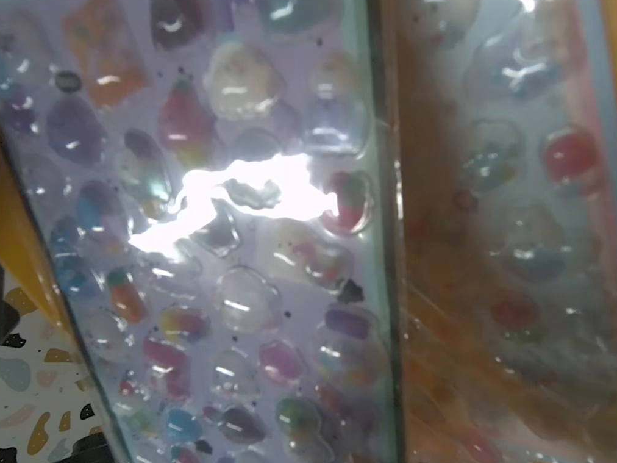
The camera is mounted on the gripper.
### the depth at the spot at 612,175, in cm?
7.3 cm

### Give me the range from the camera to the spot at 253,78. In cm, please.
7.2 cm

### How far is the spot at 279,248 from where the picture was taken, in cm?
8.2 cm

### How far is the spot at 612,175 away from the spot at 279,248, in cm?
6.5 cm

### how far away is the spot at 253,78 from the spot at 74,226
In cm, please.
5.5 cm

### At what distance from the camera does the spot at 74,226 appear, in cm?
9.8 cm

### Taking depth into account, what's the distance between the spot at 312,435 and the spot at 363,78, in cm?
7.3 cm

